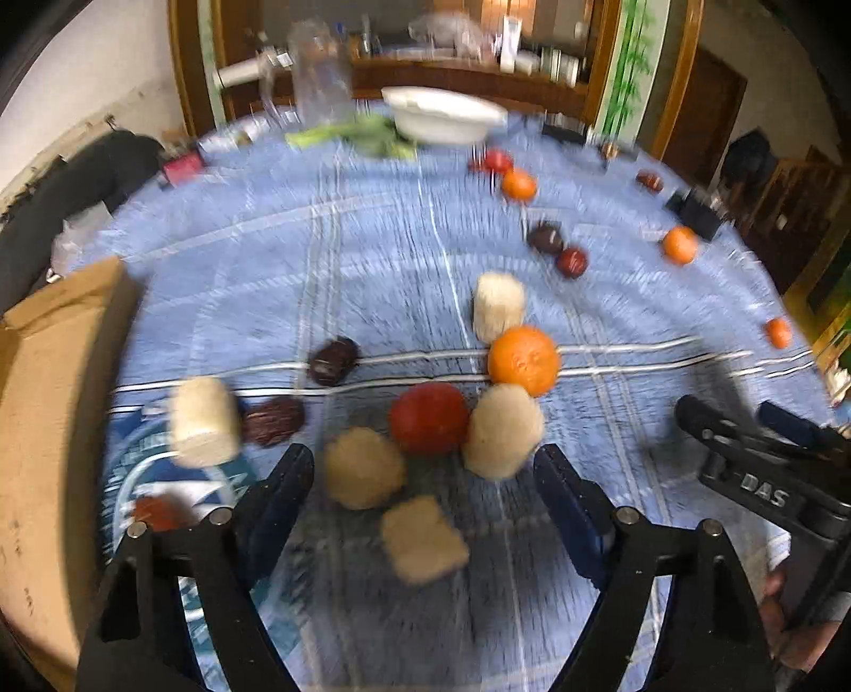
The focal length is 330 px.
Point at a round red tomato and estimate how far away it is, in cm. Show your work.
Position in the image: (428, 418)
Edge pixels: (388, 419), (469, 419)
Size in the image = 469 - 388 = 81 px
Actual size ≈ 3.1 cm
Depth = focal length × actual size / size in the image = 330 × 3.1 / 81 = 12.6 cm
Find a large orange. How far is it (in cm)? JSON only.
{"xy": [524, 361], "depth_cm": 13.4}
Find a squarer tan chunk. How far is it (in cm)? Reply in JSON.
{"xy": [424, 538], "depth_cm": 9.1}
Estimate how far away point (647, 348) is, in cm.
17.2
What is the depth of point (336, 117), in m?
0.335
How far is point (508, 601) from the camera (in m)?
0.099
